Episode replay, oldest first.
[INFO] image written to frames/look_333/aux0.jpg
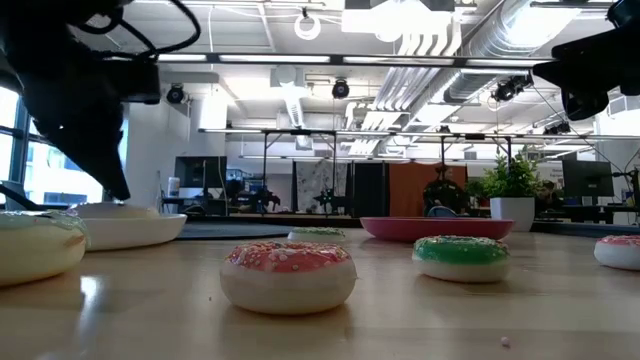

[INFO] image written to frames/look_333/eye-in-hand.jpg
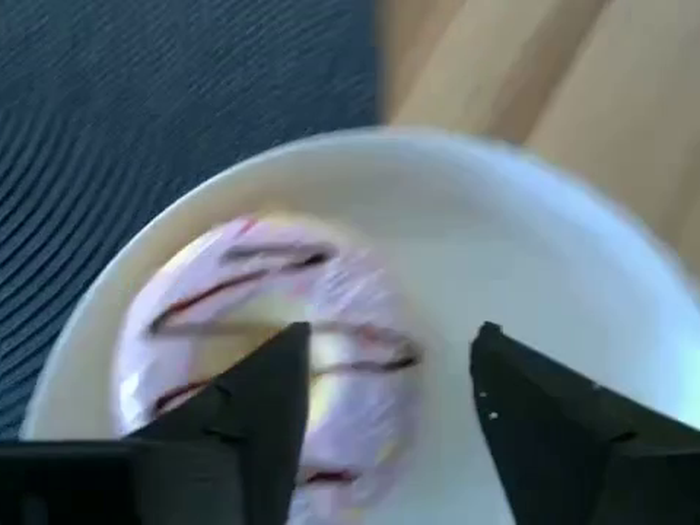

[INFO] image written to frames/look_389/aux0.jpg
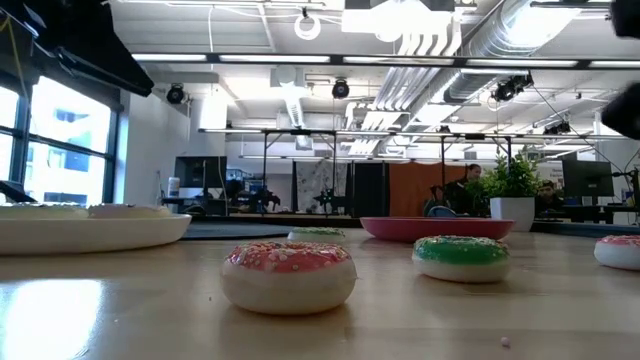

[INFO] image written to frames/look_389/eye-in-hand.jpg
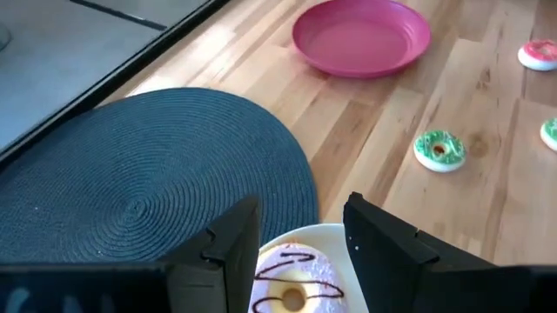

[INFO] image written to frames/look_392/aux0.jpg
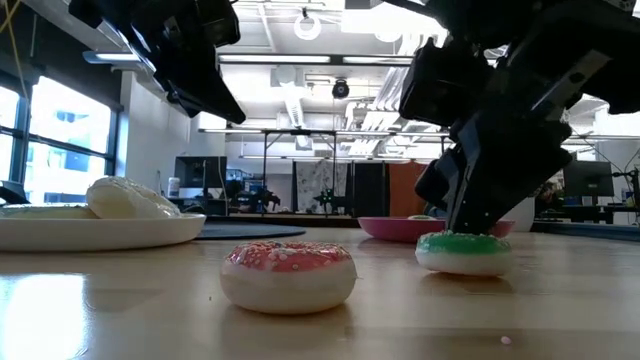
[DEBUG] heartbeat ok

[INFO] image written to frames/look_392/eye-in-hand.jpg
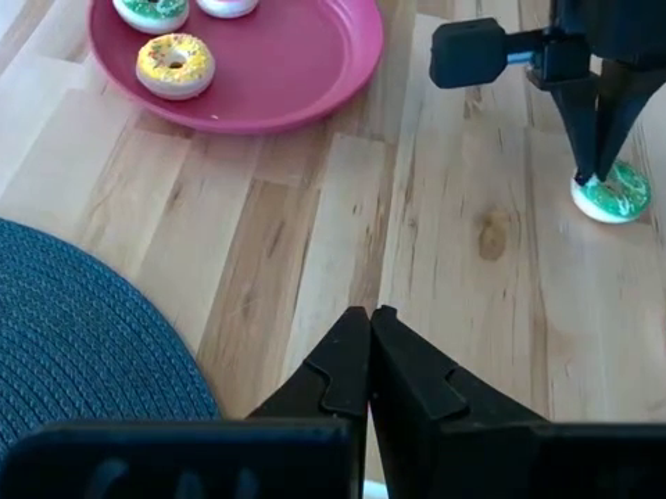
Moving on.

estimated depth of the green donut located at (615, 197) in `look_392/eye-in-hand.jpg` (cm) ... 30.1
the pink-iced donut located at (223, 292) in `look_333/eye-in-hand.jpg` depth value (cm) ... 13.6
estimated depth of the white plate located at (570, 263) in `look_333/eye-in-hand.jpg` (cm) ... 15.0
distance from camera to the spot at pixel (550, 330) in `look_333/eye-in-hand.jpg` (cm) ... 15.3
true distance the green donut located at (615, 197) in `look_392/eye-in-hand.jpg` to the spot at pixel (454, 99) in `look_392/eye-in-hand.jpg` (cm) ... 13.8
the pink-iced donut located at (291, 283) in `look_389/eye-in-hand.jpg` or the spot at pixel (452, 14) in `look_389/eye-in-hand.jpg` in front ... pink-iced donut located at (291, 283) in `look_389/eye-in-hand.jpg`
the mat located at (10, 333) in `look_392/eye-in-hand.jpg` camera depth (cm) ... 23.1
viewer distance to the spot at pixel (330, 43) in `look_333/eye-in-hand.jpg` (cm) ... 17.5
